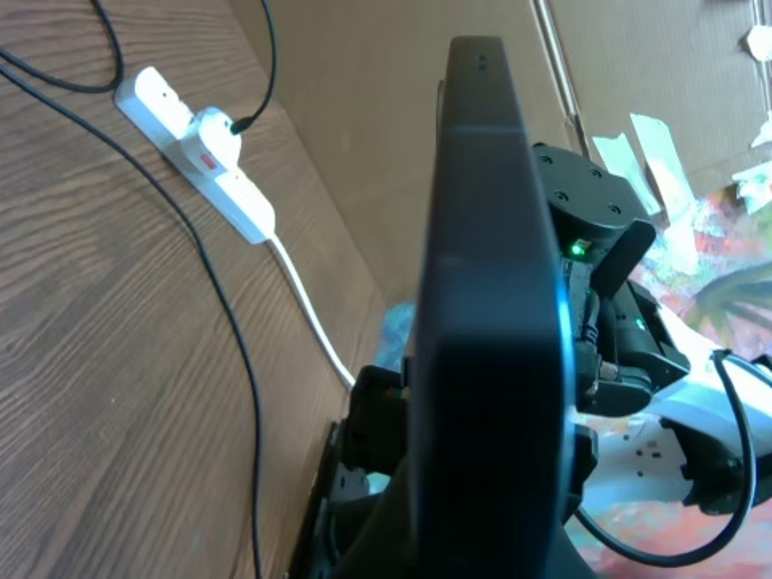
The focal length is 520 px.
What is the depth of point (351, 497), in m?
0.55
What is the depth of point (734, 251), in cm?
97.5
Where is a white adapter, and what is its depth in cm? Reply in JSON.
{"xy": [192, 137], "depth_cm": 49.1}
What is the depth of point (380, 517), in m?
0.07
